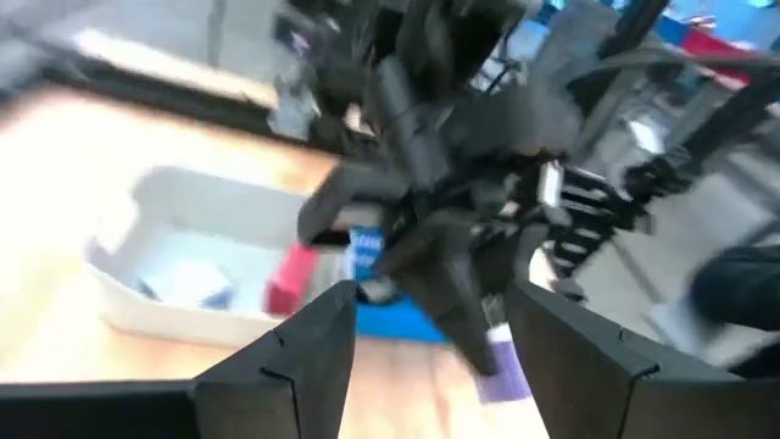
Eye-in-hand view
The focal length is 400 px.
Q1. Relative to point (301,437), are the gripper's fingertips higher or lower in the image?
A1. higher

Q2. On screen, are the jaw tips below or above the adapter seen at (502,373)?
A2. above

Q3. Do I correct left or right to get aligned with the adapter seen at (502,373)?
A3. right

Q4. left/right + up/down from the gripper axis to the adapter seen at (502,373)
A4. right 4.2cm and down 7.7cm

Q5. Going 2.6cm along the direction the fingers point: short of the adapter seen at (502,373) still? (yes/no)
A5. yes

